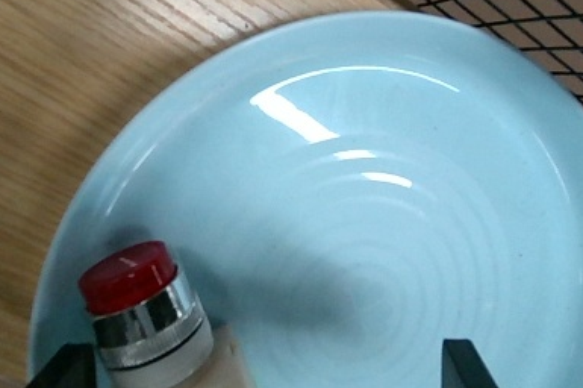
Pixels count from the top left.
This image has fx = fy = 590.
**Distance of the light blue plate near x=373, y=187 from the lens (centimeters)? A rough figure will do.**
18 cm

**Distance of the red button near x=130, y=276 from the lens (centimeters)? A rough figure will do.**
15 cm

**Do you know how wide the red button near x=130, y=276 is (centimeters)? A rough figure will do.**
2 cm

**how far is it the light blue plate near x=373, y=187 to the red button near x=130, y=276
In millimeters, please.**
76 mm

